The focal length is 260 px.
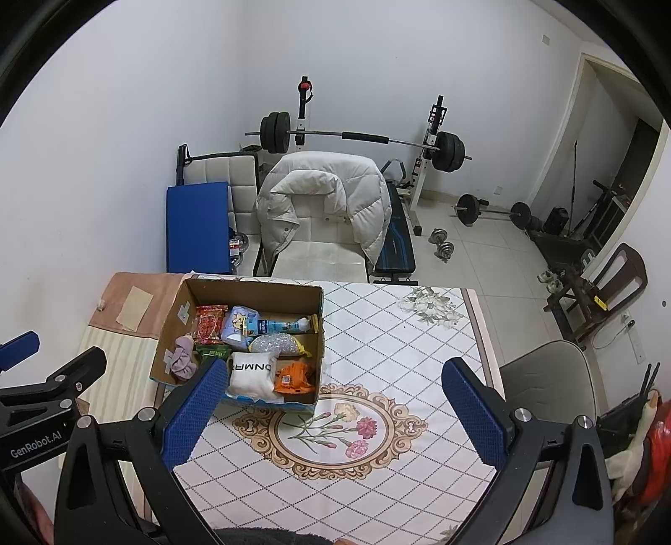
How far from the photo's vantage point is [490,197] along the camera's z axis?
2.283m

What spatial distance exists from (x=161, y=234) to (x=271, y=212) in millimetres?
522

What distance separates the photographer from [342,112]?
1.744 metres

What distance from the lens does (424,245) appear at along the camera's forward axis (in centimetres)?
192.2

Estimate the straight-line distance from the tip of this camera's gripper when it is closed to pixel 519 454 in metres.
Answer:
0.098

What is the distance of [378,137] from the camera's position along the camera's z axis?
64.40 inches

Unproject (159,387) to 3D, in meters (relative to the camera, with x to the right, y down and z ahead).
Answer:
(-0.427, 0.254, 0.478)

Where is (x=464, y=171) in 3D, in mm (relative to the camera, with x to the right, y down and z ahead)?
(1237, -1066, 2096)

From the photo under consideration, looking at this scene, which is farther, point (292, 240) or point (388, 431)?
point (292, 240)

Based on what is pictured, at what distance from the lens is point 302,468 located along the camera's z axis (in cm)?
41.6

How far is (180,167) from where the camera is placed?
978 mm

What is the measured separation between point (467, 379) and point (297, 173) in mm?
1055

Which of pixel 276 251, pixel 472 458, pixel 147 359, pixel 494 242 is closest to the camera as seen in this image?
pixel 472 458

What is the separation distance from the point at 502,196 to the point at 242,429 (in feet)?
9.750

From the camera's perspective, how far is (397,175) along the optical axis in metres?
2.135

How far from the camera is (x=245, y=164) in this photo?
1030 mm

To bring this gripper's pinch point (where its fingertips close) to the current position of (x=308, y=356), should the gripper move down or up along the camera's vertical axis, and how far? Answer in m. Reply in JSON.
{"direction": "down", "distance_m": 0.130}

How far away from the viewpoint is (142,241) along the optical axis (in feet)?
2.676

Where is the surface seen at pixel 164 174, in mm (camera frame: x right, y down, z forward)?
(-760, -479, 886)

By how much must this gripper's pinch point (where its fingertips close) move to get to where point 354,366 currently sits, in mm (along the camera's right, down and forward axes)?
(43, 158, 442)

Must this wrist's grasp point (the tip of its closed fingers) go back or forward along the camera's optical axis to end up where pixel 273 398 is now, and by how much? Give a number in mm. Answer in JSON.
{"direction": "forward", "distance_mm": 330}

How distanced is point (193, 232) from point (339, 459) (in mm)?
1039

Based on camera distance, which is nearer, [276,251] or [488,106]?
[276,251]

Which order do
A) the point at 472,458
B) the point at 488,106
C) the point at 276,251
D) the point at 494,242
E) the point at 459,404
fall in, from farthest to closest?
the point at 494,242 → the point at 488,106 → the point at 276,251 → the point at 472,458 → the point at 459,404

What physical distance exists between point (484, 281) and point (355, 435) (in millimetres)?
1710

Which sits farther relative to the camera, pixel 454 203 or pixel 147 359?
pixel 454 203

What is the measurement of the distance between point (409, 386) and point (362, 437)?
0.161 m
